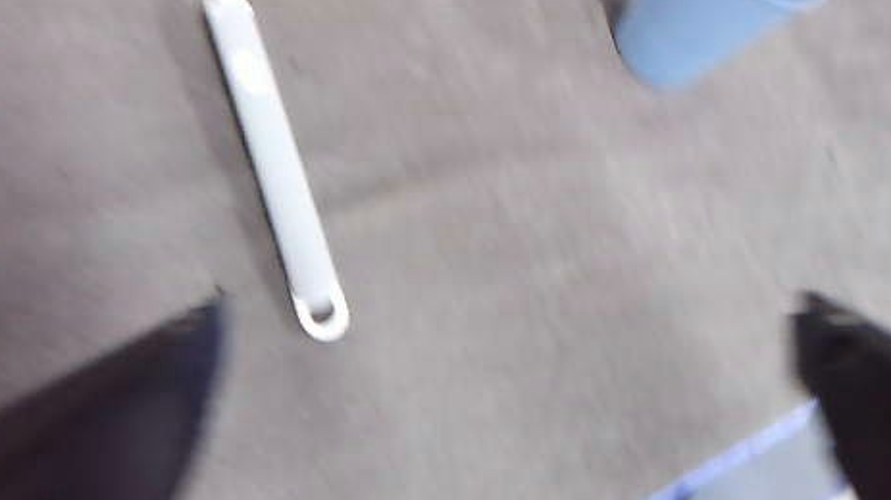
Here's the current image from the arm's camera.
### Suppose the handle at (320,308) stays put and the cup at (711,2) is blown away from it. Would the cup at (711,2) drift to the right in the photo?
yes

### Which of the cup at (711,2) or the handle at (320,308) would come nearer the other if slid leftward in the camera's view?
the cup

